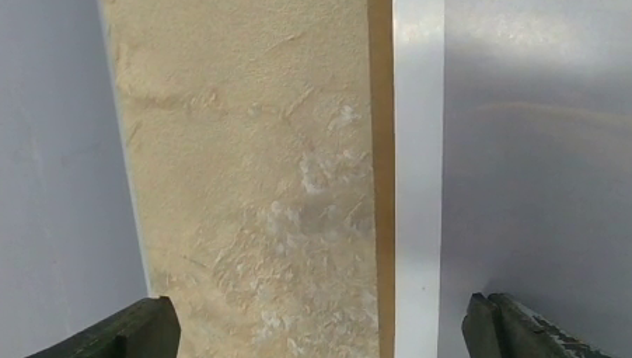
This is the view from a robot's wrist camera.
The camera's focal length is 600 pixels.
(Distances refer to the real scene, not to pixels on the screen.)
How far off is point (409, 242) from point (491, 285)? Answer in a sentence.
distance from point (491, 285) to point (409, 242) is roughly 2.4cm

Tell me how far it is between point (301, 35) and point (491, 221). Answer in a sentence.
Point (491, 221) lies at a distance from point (301, 35) of about 7.2cm.

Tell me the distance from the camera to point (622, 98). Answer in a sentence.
The camera sees point (622, 98) at a depth of 12.8cm.

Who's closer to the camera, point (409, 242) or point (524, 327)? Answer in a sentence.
Measured from the camera, the closer of point (409, 242) and point (524, 327) is point (524, 327).

